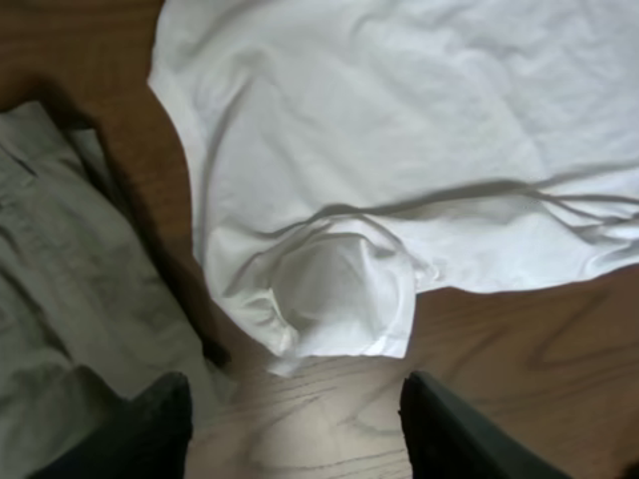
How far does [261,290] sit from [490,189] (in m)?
0.24

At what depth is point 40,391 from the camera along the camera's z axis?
29.5 cm

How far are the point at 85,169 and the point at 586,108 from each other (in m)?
0.46

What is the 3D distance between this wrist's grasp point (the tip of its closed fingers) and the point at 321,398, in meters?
0.34

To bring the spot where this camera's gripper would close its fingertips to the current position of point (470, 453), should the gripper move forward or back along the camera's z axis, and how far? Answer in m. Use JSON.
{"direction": "back", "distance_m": 0.033}

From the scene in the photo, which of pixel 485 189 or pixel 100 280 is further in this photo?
pixel 485 189

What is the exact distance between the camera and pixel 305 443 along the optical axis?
41.6 centimetres

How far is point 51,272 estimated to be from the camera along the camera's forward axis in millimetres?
294

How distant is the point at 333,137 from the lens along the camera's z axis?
39.8cm

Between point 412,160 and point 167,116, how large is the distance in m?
0.23

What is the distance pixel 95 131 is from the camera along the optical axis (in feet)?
1.21

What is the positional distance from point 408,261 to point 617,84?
0.893 ft

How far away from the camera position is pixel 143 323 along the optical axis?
1.034 ft

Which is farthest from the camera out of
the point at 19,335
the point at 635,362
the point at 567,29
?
the point at 635,362

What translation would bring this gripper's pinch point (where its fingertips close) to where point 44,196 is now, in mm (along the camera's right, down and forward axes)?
(-188, -64, 199)

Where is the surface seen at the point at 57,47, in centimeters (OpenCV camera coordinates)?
(-22.6, -16.6, 35.8)

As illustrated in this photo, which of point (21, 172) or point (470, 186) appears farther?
point (470, 186)

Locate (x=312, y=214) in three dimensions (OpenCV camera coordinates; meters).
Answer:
(-0.007, -0.023, 0.401)

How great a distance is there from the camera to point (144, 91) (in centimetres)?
37.1

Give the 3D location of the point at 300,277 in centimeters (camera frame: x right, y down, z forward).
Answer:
(-1.8, 3.5, 40.1)

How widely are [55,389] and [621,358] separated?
527 mm

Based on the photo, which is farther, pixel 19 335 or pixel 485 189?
pixel 485 189

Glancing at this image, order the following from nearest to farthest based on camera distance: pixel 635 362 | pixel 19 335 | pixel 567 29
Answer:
pixel 19 335
pixel 567 29
pixel 635 362

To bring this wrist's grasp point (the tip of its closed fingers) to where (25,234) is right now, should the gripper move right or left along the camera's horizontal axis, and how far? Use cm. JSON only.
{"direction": "left", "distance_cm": 19.9}

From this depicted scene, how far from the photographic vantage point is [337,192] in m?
0.40

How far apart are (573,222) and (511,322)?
0.380 ft

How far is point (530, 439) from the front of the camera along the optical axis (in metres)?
0.45
